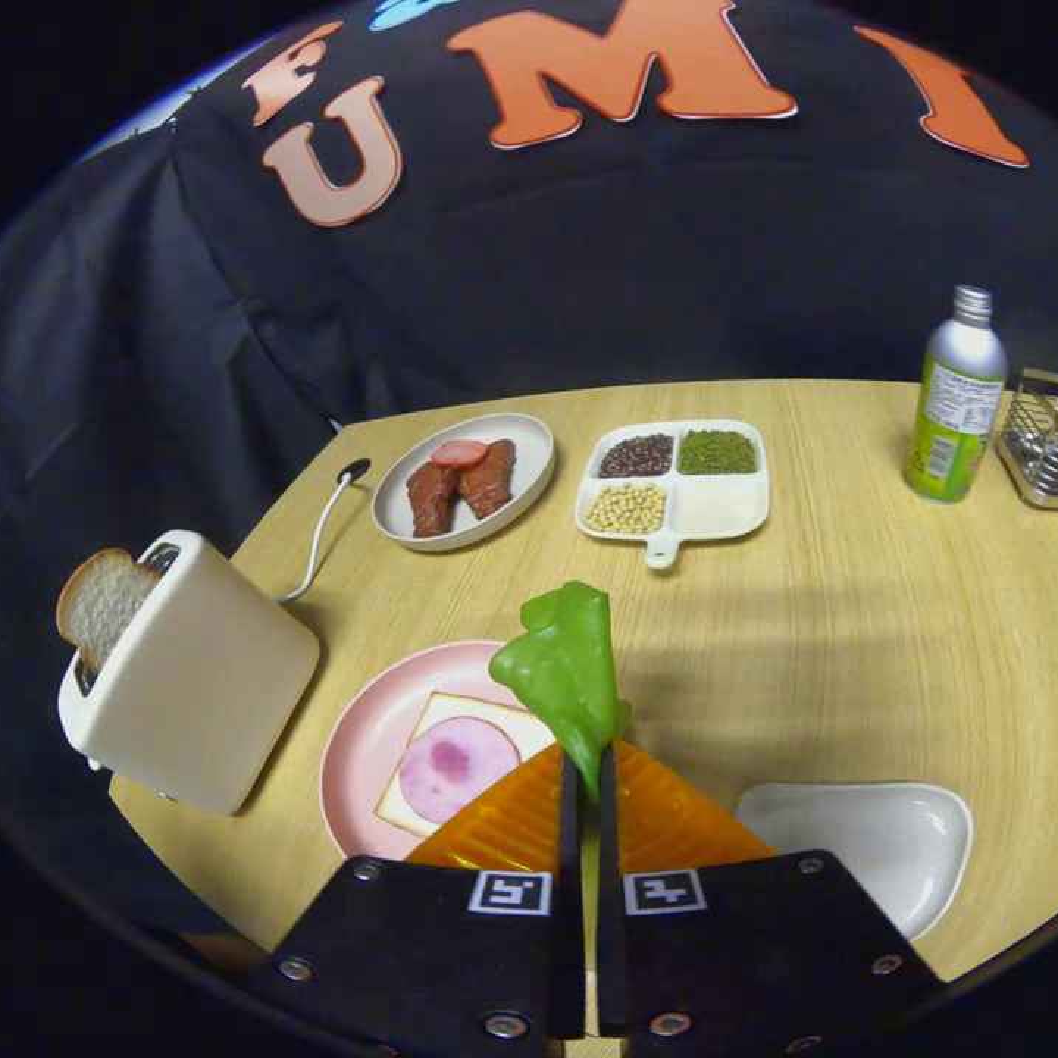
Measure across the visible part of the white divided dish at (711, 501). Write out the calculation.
Actual span ≈ 16.1 cm
Edges: (577, 498), (769, 489)
Span in pixels = sqrt((769 - 577)^2 + (498 - 489)^2) = 192 px
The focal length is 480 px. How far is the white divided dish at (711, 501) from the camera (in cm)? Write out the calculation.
Distance from the camera = focal length * actual span / span in pixels = 480 * 16.1 / 192 = 40.3 cm
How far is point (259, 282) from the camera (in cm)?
69.1
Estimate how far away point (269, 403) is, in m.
0.851
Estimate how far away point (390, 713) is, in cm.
29.3
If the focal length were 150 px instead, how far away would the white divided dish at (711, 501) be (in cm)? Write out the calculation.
Distance from the camera = focal length * actual span / span in pixels = 150 * 16.1 / 192 = 12.6 cm
